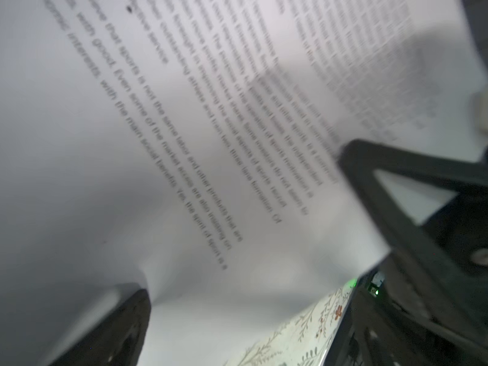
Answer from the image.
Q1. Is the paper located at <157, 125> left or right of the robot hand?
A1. Left

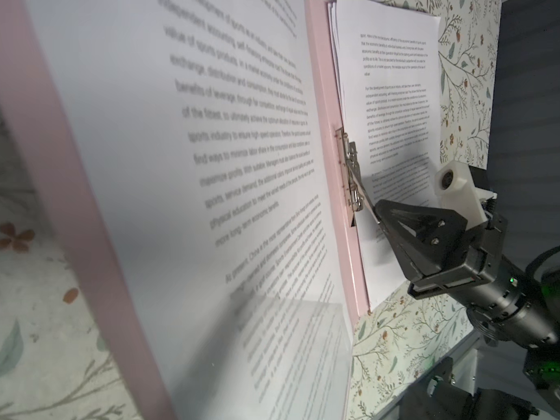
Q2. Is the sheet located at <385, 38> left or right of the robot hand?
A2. Right

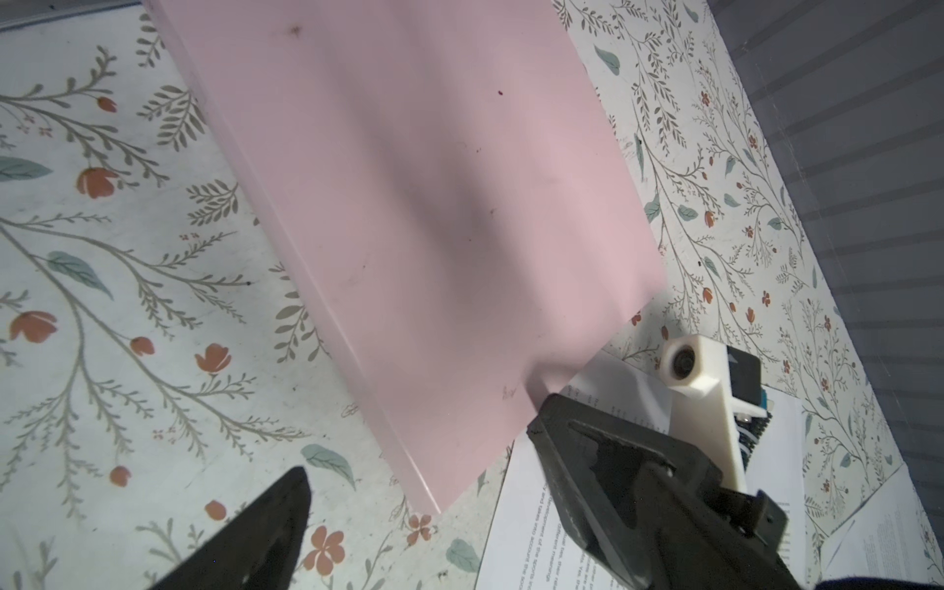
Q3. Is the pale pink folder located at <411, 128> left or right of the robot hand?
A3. Left

